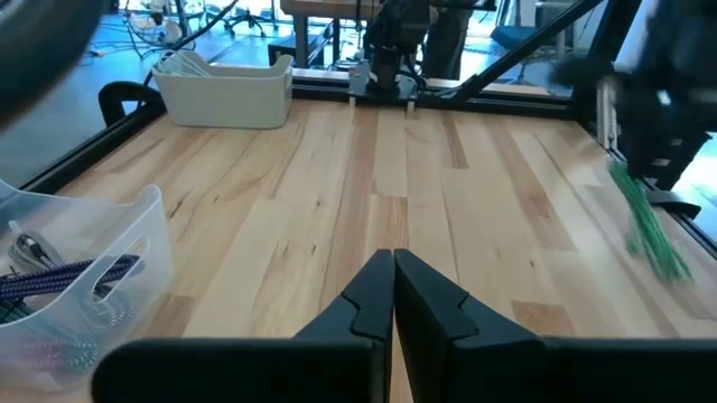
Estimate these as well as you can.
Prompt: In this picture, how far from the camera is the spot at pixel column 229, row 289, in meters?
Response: 0.319 meters.

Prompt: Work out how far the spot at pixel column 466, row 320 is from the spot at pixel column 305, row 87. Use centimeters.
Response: 68.4 centimeters.

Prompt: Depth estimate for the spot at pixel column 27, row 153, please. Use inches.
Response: 79.1 inches.

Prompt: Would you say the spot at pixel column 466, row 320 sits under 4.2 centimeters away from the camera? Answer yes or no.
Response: No.

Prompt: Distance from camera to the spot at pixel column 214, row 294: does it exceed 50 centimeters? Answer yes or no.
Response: No.

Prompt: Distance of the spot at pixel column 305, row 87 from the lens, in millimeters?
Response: 691 millimeters.

